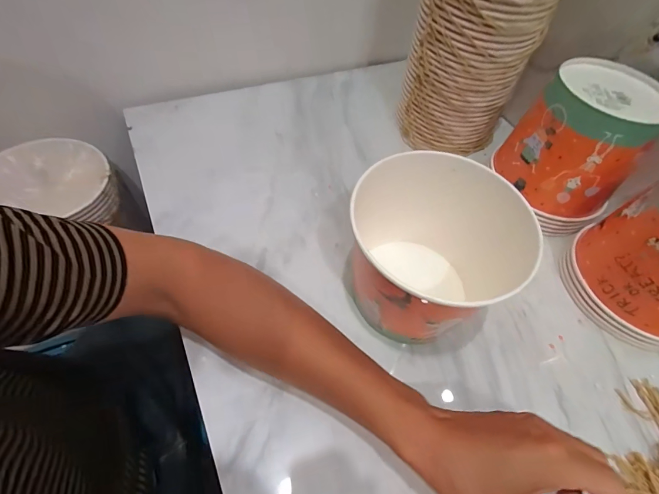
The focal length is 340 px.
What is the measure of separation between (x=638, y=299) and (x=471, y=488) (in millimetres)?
281

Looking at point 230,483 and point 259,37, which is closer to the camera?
point 230,483

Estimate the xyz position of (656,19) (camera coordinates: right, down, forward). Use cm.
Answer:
(37.8, -26.2, 37.9)

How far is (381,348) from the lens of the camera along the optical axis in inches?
13.88

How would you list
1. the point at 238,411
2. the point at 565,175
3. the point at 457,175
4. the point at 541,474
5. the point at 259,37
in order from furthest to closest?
the point at 259,37 > the point at 565,175 > the point at 457,175 > the point at 238,411 > the point at 541,474

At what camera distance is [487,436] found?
0.219m

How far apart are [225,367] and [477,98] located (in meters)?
0.467

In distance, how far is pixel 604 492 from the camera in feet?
0.680

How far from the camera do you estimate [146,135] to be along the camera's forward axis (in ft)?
1.738

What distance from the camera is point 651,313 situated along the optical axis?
0.337 m

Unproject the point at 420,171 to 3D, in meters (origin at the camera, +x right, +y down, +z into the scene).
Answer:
(0.094, -0.077, 0.348)

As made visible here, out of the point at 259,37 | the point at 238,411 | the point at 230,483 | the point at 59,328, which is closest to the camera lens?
the point at 59,328

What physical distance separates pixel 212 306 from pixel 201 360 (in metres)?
0.097

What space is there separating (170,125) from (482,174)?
463mm

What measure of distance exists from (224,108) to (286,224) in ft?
0.816

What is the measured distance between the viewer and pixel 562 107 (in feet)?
1.190

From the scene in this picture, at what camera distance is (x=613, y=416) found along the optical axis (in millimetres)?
323

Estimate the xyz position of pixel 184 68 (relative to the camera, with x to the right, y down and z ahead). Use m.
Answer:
(-0.297, -0.366, 0.723)

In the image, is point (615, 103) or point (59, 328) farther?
point (615, 103)

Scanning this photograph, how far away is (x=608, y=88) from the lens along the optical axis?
38.2cm

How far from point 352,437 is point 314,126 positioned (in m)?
0.423

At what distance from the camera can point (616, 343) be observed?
370mm
